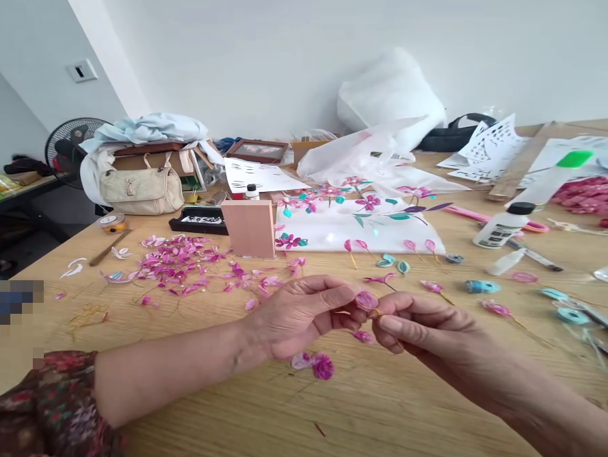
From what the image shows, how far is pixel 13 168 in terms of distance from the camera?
78.4cm

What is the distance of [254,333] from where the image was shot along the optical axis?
187 millimetres

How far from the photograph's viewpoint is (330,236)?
1.428ft

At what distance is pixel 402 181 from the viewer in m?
0.677

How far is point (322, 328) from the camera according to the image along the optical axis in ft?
0.751

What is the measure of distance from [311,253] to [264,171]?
465 mm

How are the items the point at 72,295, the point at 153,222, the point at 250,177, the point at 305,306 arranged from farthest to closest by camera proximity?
the point at 250,177
the point at 153,222
the point at 72,295
the point at 305,306

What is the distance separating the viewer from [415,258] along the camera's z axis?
1.384ft

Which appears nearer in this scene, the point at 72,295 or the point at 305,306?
the point at 305,306

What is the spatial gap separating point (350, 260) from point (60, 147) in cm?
125.3

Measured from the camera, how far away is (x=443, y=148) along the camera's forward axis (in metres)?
0.939

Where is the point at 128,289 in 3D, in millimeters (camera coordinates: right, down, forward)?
(-301, 145, 303)

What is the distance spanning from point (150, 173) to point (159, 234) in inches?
8.65

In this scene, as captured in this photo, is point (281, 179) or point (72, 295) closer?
point (72, 295)

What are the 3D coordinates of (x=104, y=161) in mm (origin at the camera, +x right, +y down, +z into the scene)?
(-550, -255, 460)

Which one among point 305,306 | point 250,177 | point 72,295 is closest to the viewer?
point 305,306

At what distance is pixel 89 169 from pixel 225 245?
0.578m

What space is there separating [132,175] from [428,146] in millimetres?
1001

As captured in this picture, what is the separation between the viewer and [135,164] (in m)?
0.524

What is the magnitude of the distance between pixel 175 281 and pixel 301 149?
0.693 m

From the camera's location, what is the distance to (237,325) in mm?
192

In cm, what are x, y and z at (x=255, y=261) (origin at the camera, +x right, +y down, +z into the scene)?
(-8.7, 8.0, 39.0)

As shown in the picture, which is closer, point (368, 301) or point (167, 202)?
point (368, 301)
